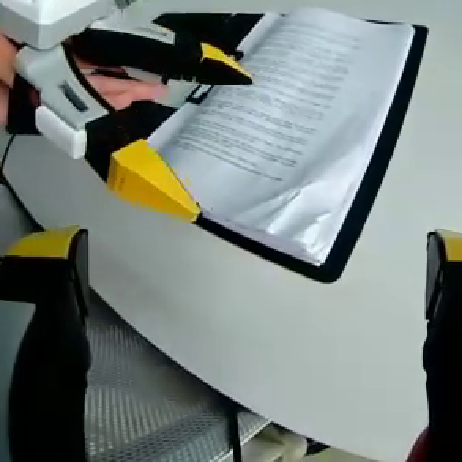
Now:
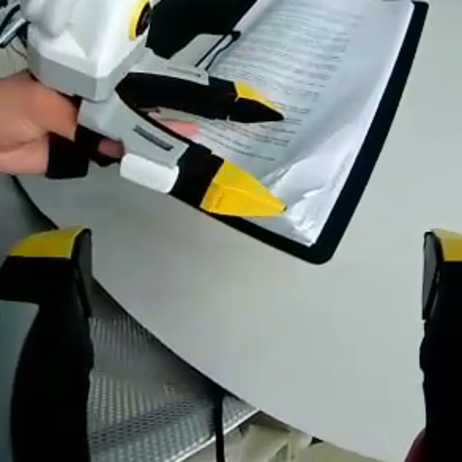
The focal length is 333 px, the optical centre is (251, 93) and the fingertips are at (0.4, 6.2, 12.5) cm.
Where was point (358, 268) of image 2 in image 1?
[367, 286]
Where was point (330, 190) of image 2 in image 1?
[339, 211]
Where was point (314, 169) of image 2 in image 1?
[324, 193]
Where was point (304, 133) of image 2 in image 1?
[310, 154]
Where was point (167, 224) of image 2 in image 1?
[175, 243]
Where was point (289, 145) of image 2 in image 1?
[296, 166]
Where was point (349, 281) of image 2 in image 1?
[359, 300]
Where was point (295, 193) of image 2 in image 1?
[307, 216]
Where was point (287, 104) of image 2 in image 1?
[292, 123]
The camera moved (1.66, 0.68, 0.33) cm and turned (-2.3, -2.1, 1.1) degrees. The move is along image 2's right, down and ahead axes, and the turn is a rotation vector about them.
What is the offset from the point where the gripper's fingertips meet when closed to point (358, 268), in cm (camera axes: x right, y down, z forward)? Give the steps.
Same point in image 1: (367, 286)
Lens distortion: too large to triangulate
Estimated depth: about 17.6 cm
Right of the camera: about 6.6 cm
Down from the camera: about 10.7 cm
Offset = (right, down, depth) - fingertips = (6.6, 10.7, 17.6) - (0.4, 6.2, 12.5) = (6.2, 4.5, 5.1) cm
Would the fingertips close on that exact spot? no
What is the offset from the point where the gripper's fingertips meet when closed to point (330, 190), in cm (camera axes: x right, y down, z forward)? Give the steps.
Same point in image 1: (339, 211)
Lens distortion: too large to triangulate
Estimated depth: about 21.4 cm
Right of the camera: about 5.3 cm
Down from the camera: about 6.5 cm
Offset = (right, down, depth) - fingertips = (5.3, 6.5, 21.4) - (0.4, 6.2, 12.5) = (4.9, 0.3, 8.9) cm
Would the fingertips close on that exact spot? no
